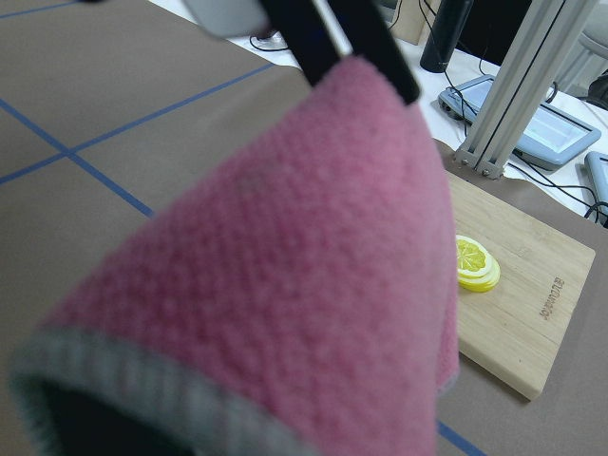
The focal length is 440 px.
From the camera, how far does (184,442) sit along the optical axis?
63mm

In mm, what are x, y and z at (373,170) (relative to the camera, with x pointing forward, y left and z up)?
(81, -13, 10)

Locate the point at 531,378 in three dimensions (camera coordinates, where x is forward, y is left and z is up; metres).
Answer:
(0.392, -0.203, -0.136)

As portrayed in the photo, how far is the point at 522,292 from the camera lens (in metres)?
0.464

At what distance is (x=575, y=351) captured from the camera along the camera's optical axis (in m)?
0.438

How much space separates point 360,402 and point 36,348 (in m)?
0.049

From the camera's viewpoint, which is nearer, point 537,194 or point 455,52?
point 537,194

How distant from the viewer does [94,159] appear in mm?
535

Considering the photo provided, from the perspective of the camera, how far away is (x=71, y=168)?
0.518 m

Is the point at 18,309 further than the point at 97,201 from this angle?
No

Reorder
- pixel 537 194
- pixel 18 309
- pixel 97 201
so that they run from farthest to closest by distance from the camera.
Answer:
pixel 537 194
pixel 97 201
pixel 18 309

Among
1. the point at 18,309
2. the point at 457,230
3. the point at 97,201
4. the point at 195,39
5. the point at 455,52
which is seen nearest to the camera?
the point at 18,309

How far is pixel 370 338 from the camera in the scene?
0.069 m

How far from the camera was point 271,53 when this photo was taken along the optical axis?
1053 mm

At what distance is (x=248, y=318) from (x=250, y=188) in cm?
2.4

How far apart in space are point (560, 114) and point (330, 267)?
43.30 inches

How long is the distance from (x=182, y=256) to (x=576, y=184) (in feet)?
3.121

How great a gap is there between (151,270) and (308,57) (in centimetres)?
5.6

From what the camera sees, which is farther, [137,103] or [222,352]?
[137,103]

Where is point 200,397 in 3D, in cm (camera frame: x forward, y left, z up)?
(5.9, 1.4, -2.3)

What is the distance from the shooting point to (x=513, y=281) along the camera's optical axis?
18.62 inches

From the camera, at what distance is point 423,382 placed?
0.245 feet
